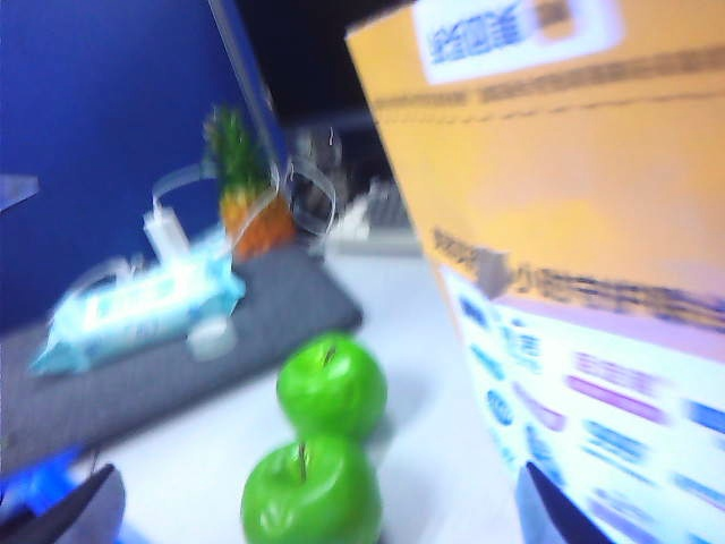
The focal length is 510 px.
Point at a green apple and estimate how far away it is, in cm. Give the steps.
Location: (310, 493)
Edges: (245, 489), (377, 489)
Span in the image = 377 − 245 = 132 px
Real span ≈ 7.4 cm
Distance from the camera = focal length × real span ÷ span in the image = 510 × 7.4 ÷ 132 = 28.6 cm
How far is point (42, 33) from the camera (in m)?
0.670
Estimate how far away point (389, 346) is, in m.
0.492
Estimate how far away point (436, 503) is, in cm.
32.3
